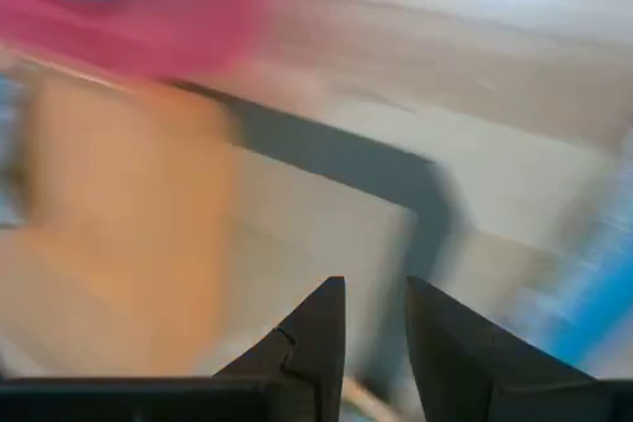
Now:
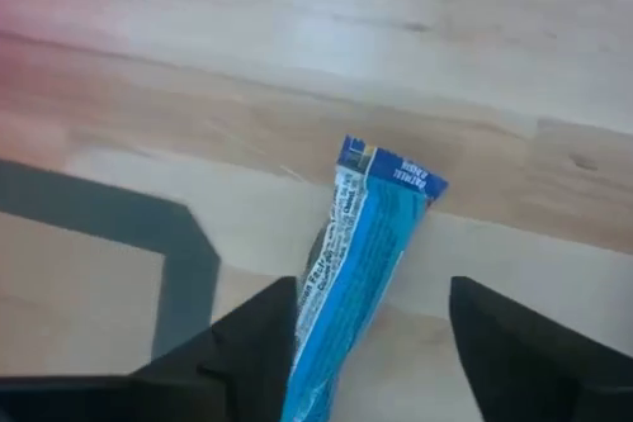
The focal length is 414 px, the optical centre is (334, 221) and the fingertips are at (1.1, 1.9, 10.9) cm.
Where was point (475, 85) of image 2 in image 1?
out of view
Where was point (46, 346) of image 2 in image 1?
[293, 280]
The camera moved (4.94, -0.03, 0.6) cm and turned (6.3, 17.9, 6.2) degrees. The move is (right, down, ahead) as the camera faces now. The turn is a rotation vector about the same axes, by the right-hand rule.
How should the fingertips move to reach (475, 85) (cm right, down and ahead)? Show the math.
Same point in image 1: out of view, so can't triangulate
Depth by eye ≈ 15.5 cm
Right of the camera = (x − centre x) × depth / focal length = (475 − 334) × 15.5 / 414 = 5.3 cm
Down from the camera = (y − centre y) × depth / focal length = (85 − 221) × 15.5 / 414 = -5.1 cm
From the fingertips = (right, down, depth) − fingertips = (5.3, -5.1, 15.5) − (1.1, 1.9, 10.9) = (4.2, -7.0, 4.6) cm
Between the fingers? no
